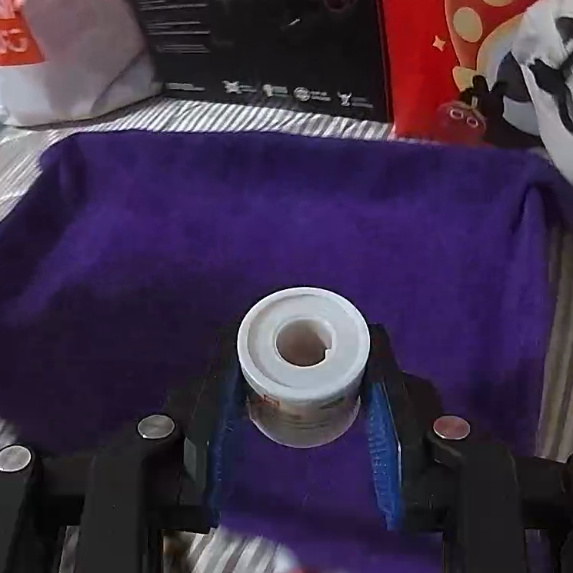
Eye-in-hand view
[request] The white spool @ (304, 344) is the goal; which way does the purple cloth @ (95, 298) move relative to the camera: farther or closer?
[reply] Closer.
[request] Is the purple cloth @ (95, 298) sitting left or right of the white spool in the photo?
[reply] Left.
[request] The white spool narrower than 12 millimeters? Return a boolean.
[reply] False
